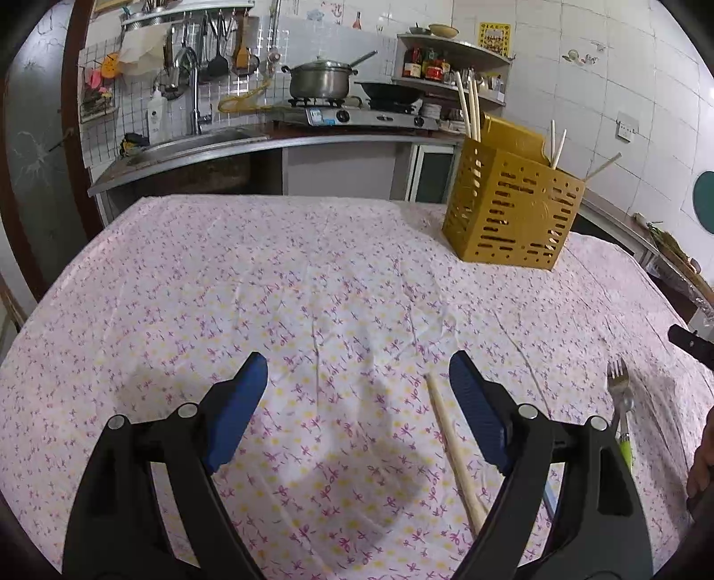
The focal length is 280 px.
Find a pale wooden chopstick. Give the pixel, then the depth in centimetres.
(451, 446), 13.2 cm
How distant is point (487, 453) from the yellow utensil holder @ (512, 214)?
It comes to 25.8 cm.
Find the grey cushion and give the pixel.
I don't see a grey cushion.
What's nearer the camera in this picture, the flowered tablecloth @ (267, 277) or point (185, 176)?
The flowered tablecloth @ (267, 277) is closest.
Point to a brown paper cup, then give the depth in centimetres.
I can't see the brown paper cup here.
